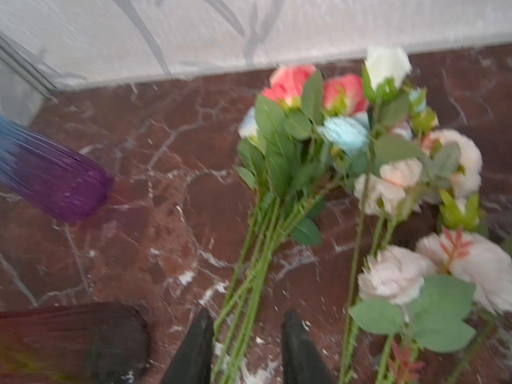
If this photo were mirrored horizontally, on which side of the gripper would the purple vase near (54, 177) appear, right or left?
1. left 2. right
2
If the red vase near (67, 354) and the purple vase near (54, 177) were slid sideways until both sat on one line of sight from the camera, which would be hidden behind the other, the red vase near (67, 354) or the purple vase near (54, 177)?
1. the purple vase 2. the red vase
1
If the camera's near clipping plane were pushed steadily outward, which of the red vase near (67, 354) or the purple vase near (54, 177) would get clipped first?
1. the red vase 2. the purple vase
1
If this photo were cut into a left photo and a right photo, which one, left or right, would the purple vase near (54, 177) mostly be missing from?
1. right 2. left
1
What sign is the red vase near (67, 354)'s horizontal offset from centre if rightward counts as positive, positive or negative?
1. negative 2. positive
1
